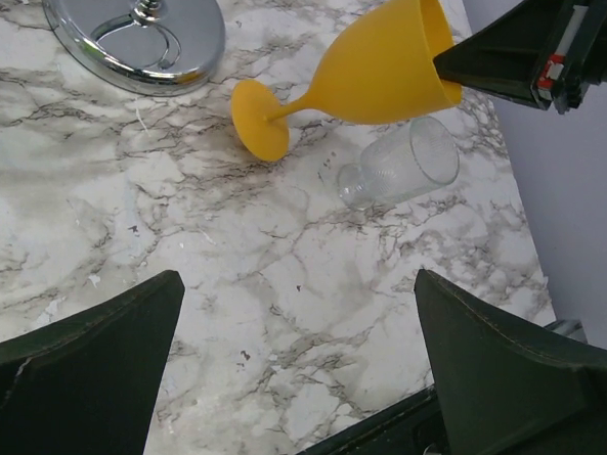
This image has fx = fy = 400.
Tell me how far into the scene the spot at 299,157 sits, measured from the camera. -> 41.8 centimetres.
How far into the scene is the spot at 324,190, counting from the camera? -> 42.5 centimetres.
Find the distance between the spot at 596,15 and the camera. -> 22.0 centimetres.
Is the distance from the camera to the spot at 315,328 greater than the distance to the spot at 202,410? Write 1 for yes and 0 for no. -> 1
How distant is the spot at 315,328 from the spot at 299,157? -> 17.3 centimetres.
Let me know whether the spot at 29,329 is farther from the camera than 55 centimetres. Write 1 for yes and 0 for no. -> 0
How much distance separates the camera from the spot at 160,56? -> 34.2 centimetres.
